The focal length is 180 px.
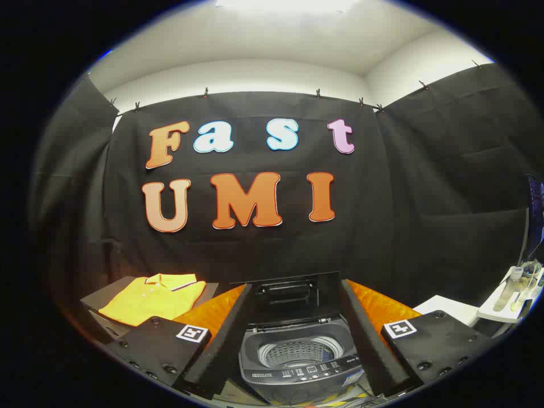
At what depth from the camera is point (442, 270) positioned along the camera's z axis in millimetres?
676

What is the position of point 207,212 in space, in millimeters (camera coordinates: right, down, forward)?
(-348, 48, 933)

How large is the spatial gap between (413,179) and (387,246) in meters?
0.598

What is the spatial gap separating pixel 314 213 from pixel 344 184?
0.295m

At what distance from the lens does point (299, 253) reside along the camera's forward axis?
3.304 feet

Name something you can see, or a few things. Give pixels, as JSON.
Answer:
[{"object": "table", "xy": [104, 298]}, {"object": "small grey washing machine", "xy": [300, 362]}]

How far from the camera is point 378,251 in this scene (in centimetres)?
109.6

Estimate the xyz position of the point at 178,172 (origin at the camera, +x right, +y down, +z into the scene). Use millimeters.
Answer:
(-535, -201, 918)

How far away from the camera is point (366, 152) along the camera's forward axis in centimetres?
113.2

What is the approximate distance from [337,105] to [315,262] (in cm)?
130.2

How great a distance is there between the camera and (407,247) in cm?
97.1

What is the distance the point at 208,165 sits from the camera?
955mm

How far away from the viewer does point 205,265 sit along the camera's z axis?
918 millimetres

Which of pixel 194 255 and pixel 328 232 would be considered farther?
pixel 328 232

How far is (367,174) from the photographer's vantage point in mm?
1112

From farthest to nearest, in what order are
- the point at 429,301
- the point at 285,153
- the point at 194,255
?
the point at 285,153 > the point at 194,255 > the point at 429,301

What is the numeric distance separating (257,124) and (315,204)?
0.662m
